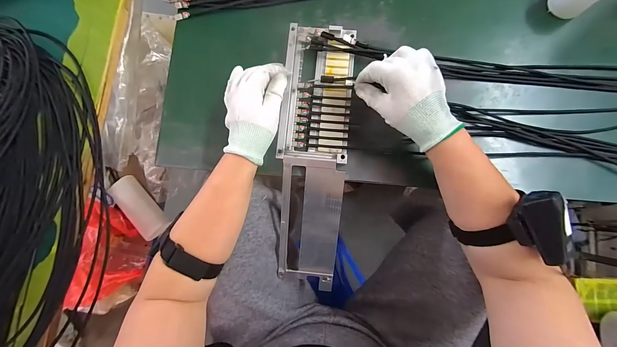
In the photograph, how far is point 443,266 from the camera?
374mm

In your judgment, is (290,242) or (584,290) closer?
(290,242)

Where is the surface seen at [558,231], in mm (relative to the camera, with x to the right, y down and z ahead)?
(239, 56, 250)

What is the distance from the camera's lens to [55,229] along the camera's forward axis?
360mm

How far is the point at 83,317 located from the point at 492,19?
115.3 cm

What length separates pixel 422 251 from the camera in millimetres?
401

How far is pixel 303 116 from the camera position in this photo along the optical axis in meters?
0.378

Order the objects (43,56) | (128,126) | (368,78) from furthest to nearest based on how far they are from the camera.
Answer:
(128,126) > (43,56) > (368,78)

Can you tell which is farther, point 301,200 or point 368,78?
point 301,200

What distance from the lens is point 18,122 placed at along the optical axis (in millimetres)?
358

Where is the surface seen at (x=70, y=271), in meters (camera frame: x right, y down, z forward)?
(-0.333, 0.137, 0.365)

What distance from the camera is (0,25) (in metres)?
0.385

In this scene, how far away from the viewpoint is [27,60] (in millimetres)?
369

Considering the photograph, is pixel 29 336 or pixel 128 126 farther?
pixel 128 126

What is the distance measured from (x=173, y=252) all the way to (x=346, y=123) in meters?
0.280

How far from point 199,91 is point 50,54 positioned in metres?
0.227

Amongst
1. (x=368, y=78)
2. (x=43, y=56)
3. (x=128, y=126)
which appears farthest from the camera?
(x=128, y=126)

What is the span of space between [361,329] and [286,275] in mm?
152

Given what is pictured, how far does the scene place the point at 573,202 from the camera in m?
0.979

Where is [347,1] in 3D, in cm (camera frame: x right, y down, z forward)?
(6.0, -26.6, 40.3)

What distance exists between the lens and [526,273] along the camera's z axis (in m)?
0.288

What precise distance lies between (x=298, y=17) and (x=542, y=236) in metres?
0.415

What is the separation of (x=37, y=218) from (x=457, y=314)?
1.963 ft
